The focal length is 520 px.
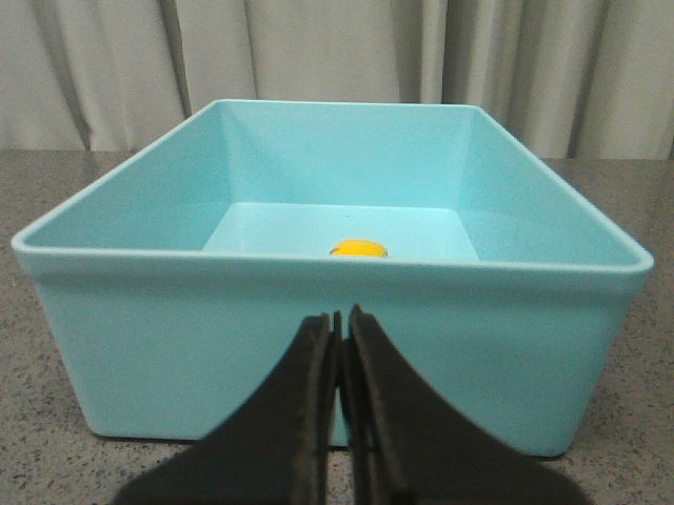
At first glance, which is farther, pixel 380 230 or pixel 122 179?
pixel 380 230

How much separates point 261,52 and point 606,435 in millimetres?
544

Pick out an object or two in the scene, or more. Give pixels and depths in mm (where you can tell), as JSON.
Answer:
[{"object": "blue box", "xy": [232, 331], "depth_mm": 200}, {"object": "yellow beetle", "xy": [359, 248]}]

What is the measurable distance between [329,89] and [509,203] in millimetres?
366

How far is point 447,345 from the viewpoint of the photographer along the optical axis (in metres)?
0.199

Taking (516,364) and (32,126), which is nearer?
(516,364)

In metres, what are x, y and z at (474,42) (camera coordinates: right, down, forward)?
(0.168, -0.230, 0.639)

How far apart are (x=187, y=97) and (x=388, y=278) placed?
1.793 ft

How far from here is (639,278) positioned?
0.182m

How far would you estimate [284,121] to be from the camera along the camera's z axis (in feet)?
1.557

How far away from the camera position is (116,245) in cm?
27.0

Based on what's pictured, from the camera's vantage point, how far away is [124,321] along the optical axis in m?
0.200

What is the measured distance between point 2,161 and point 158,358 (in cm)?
55.3

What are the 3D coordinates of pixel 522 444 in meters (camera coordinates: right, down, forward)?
(0.080, 0.093, 0.225)

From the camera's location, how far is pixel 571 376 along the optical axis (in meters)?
0.204

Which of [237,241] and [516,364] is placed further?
[237,241]

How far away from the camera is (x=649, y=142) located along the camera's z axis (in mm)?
685

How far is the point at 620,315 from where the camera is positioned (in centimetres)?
19.1
